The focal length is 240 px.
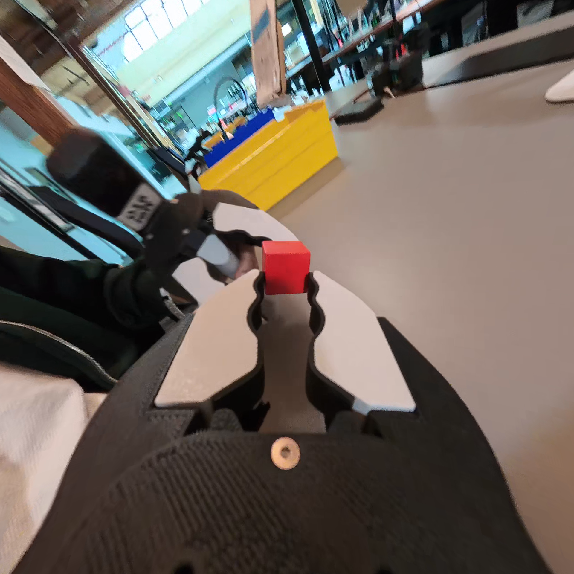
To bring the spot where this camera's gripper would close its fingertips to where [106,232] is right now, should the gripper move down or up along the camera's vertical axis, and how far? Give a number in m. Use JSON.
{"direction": "up", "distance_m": 0.211}

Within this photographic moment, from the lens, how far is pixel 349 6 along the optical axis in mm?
2025

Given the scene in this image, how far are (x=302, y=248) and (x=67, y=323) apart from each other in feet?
1.011

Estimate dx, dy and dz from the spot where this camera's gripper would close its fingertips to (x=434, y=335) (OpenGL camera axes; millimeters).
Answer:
(109, -43, -32)

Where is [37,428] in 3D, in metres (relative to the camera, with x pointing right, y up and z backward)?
(-0.211, -0.119, -0.203)

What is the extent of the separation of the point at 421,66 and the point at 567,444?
71.6 centimetres

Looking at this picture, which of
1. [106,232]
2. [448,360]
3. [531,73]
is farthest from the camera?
[106,232]

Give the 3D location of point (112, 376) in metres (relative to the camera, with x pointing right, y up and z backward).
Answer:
(-0.196, -0.100, -0.270)

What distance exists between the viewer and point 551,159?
0.746 feet

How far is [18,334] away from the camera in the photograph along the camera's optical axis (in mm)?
233

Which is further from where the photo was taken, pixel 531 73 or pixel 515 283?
pixel 531 73

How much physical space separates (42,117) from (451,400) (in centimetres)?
208.2

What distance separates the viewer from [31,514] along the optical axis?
0.560 feet

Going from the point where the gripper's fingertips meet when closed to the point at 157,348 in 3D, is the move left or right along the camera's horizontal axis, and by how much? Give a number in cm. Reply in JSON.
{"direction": "left", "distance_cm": 4.2}

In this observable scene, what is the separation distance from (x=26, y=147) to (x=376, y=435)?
642.0 cm

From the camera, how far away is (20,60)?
1293 millimetres

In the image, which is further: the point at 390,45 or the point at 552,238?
the point at 390,45

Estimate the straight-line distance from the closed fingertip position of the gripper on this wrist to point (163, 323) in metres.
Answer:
0.338

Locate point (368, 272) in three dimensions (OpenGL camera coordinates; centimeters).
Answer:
(8.5, 1.5, -25.2)

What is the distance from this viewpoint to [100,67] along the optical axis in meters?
4.411

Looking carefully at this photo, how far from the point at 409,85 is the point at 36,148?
6.344 metres

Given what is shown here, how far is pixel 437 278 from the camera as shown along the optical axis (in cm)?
20.7

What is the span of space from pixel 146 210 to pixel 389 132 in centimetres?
45.9

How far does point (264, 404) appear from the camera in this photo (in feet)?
0.694

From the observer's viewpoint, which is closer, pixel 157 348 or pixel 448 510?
pixel 448 510

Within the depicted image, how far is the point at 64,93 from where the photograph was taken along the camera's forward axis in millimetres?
4683

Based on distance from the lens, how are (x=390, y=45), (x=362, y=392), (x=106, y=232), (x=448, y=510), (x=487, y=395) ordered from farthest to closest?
1. (x=106, y=232)
2. (x=390, y=45)
3. (x=487, y=395)
4. (x=362, y=392)
5. (x=448, y=510)
